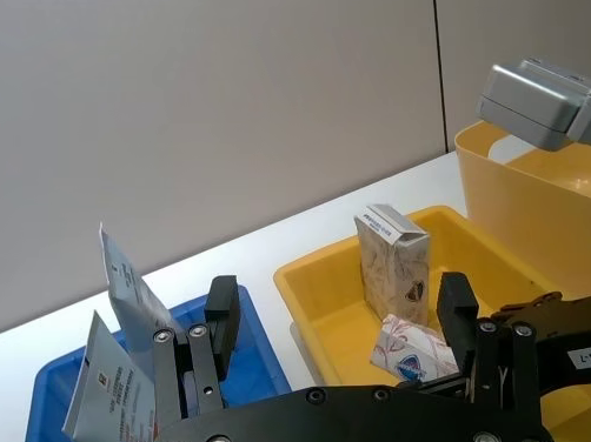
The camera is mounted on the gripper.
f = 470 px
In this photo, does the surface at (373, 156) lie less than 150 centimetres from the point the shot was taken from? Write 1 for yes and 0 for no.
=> 1
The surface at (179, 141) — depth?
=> 54.0 centimetres
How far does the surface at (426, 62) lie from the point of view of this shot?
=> 62.4 centimetres
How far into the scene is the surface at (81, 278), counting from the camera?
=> 56.7 centimetres
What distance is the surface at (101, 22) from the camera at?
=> 45.7 centimetres
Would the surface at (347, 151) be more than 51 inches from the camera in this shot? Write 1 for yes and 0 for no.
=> 0
